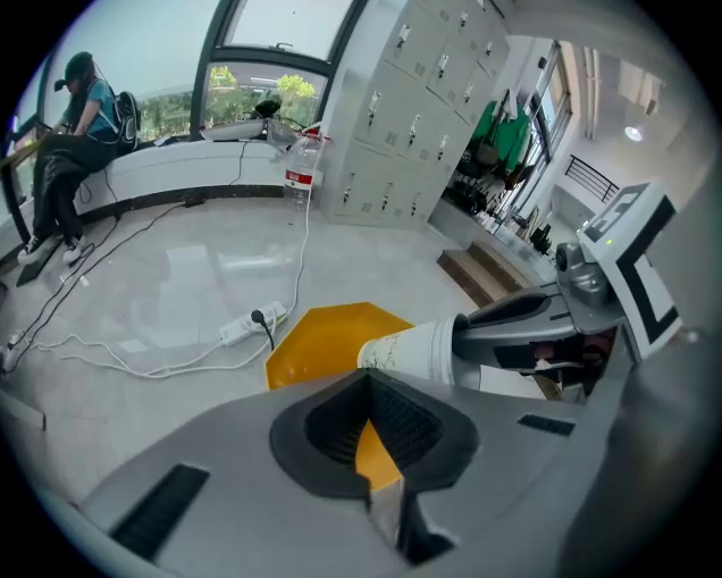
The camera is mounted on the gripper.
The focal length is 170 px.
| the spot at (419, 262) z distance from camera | 102.9 cm |
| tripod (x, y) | not in view |
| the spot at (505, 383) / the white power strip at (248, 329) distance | 102.5 cm |
